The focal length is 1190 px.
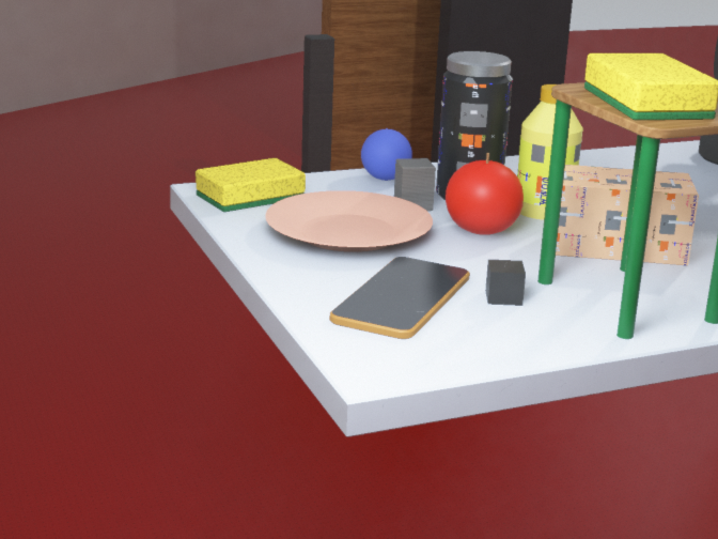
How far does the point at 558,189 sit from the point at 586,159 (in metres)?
0.425

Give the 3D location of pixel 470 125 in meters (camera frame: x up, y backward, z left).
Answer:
(0.148, -1.223, -0.115)

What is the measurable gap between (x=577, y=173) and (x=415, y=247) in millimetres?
171

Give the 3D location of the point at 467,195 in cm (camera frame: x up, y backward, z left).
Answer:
(7.1, -114.4, -10.4)

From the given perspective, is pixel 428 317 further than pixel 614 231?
No

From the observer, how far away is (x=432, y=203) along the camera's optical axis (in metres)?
1.238

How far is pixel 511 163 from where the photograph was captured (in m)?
1.415

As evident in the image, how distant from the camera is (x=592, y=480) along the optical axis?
2.192 metres

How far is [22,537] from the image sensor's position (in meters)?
1.963

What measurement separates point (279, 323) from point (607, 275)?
0.318m

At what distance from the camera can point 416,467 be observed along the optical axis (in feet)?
7.251

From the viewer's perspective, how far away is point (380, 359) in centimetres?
91.3

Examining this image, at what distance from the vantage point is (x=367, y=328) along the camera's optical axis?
956 mm

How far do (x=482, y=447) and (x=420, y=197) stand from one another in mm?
1148

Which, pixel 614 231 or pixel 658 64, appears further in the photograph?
pixel 614 231

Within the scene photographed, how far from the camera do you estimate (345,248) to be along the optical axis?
1.114m
